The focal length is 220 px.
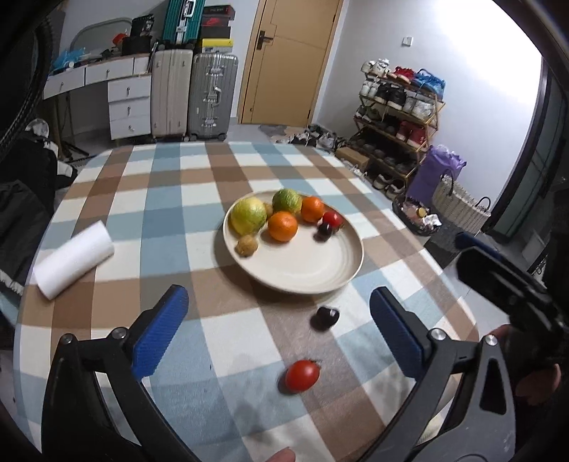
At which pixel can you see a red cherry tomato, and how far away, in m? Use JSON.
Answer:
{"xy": [302, 375], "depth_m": 0.156}

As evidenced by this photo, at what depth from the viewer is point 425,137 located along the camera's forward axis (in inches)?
47.28

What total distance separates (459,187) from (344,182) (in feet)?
3.77

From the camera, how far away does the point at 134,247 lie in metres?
0.25

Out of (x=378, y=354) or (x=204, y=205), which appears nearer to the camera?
(x=378, y=354)

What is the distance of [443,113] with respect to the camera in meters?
1.13

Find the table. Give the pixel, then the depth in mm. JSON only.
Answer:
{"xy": [149, 213], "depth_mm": 301}

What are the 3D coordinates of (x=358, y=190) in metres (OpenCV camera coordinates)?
(0.193, -0.078, 0.501)

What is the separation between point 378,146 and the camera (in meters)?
1.59

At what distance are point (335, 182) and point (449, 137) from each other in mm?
1401

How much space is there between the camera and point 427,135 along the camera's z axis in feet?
3.91

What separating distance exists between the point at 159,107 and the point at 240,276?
1640 mm

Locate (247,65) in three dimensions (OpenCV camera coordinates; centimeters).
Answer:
(-31.4, -157.7, 176.5)

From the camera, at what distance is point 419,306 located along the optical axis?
264 mm

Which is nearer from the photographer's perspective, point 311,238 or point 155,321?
point 155,321

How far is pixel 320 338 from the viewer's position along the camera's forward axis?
21.2 centimetres

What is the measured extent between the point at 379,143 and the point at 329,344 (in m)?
1.79

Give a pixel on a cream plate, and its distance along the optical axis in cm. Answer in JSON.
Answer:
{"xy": [313, 263], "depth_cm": 29.2}

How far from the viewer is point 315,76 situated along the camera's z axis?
6.925 feet

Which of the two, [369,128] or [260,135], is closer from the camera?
[369,128]

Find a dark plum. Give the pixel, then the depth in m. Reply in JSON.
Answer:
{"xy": [324, 229], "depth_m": 0.320}

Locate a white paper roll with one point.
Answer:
[73, 259]
